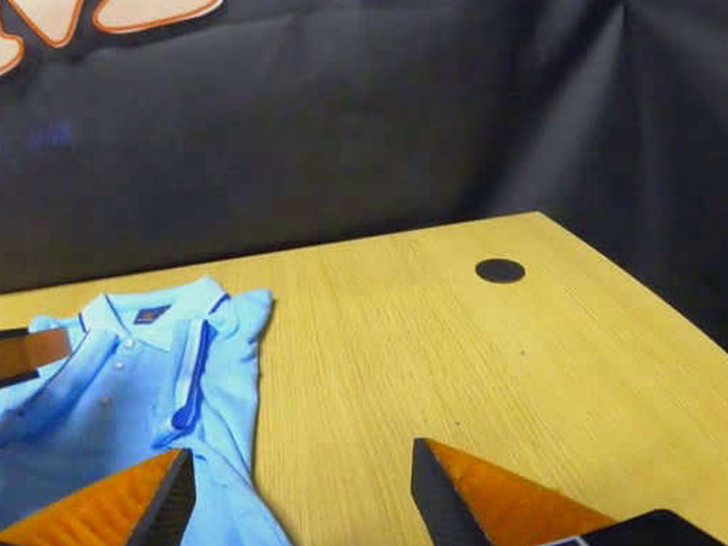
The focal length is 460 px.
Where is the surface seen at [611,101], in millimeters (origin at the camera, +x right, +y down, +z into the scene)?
(420, -310, 607)

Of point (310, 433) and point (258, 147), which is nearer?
point (310, 433)

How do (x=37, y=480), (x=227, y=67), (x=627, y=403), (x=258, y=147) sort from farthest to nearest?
(x=258, y=147) > (x=227, y=67) > (x=627, y=403) > (x=37, y=480)

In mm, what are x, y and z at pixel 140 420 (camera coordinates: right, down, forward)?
(-168, 132, 298)

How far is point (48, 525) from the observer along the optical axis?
73mm

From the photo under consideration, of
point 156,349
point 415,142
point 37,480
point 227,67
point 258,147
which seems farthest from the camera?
point 415,142

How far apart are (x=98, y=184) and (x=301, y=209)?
0.253m

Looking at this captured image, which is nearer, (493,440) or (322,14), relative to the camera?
(493,440)

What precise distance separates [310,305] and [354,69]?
0.310 metres

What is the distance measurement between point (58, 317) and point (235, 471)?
342mm

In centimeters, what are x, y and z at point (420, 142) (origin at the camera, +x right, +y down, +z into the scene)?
(7.6, -18.7, 54.6)

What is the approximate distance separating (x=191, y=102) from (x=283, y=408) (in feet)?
1.230

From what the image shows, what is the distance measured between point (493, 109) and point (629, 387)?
0.431 m

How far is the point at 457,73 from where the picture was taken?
0.512 metres

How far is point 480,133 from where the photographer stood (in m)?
0.568

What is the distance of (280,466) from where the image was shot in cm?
26.9

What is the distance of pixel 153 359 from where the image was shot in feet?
1.177

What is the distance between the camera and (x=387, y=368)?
35.4 cm

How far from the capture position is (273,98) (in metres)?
0.463

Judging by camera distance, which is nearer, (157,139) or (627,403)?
(627,403)

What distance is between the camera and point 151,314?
1.426 feet

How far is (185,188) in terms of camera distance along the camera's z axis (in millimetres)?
487

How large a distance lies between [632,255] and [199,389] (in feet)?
2.627
